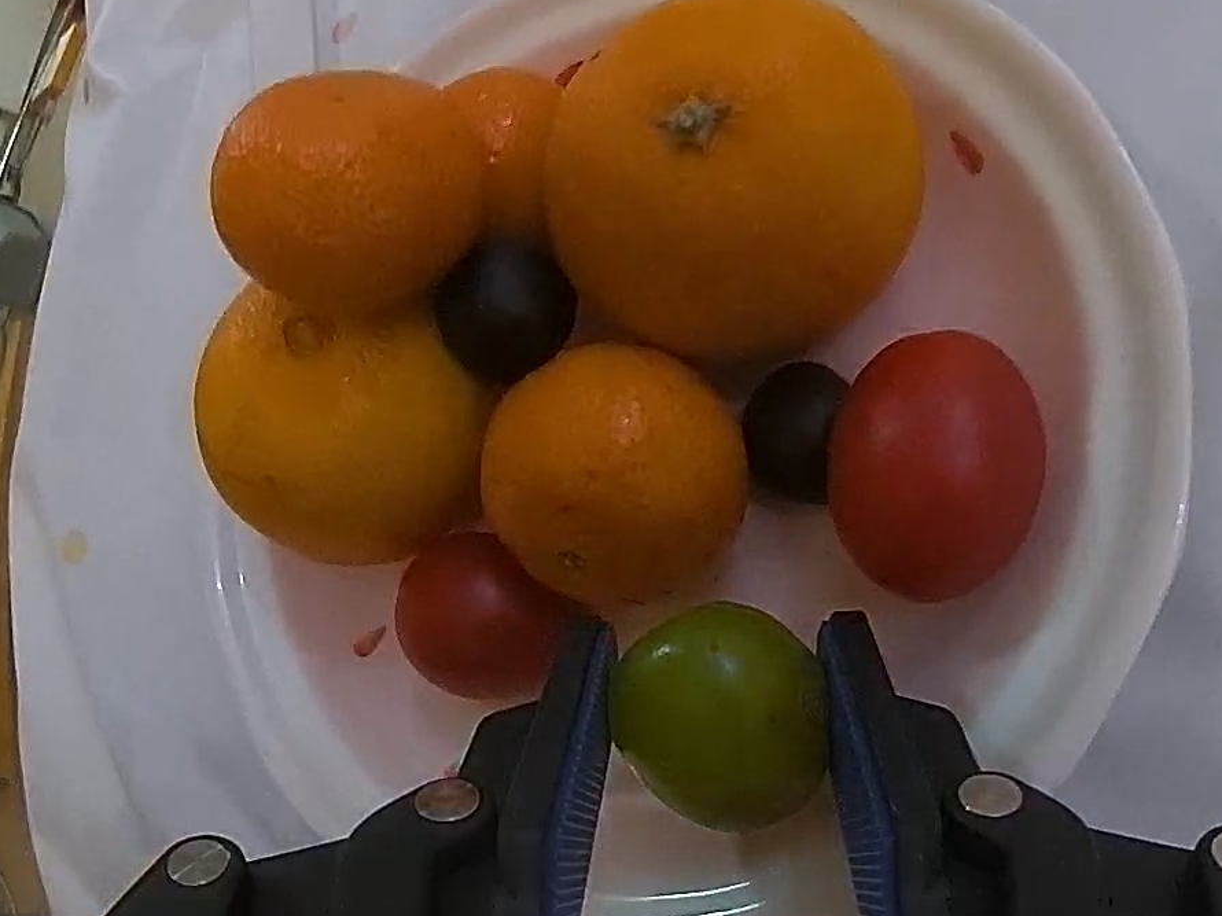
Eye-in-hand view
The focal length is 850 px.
Is the green tomato small enough across to fit a 60 mm opening?
Yes
